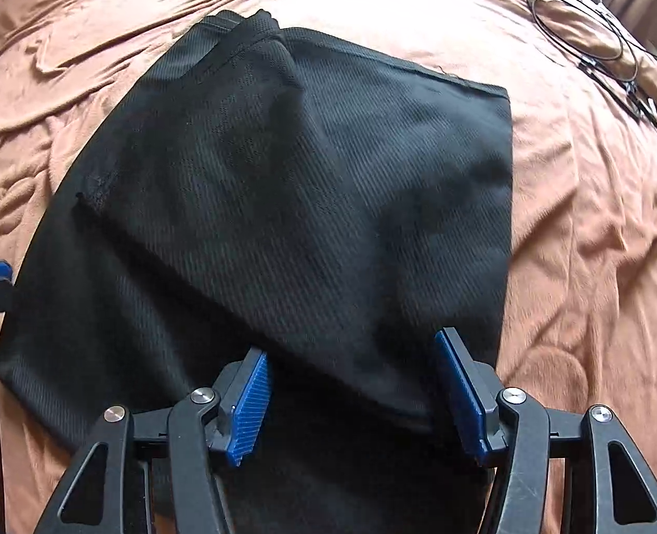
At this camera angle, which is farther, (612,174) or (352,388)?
(612,174)

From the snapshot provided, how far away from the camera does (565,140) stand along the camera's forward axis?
0.20m

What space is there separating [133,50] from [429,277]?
0.32m

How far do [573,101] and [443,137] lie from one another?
0.725 ft

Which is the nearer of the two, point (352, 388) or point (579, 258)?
point (352, 388)

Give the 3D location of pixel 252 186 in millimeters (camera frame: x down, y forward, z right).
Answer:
(-34, 134, -33)

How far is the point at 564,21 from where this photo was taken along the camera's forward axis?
11.42 inches

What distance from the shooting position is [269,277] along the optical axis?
121 mm

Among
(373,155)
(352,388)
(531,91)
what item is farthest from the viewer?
(531,91)

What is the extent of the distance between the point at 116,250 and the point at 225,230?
0.06m

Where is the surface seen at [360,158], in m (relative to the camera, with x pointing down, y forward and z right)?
(-0.055, 0.158, 0.016)

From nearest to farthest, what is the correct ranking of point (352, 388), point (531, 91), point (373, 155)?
point (352, 388) < point (373, 155) < point (531, 91)

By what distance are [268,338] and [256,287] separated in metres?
0.02

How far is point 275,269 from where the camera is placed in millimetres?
122

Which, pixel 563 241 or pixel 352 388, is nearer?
pixel 352 388

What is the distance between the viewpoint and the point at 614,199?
0.18 metres

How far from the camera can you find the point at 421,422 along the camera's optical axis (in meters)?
0.11

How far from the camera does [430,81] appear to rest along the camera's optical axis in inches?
7.68

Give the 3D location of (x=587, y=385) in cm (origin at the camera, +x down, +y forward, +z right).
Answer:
(7.4, 13.6, 14.9)

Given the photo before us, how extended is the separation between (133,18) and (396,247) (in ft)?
1.32

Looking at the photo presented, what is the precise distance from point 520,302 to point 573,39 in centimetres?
46.2

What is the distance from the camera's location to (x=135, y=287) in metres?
0.13

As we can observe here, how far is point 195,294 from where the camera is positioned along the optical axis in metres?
0.12
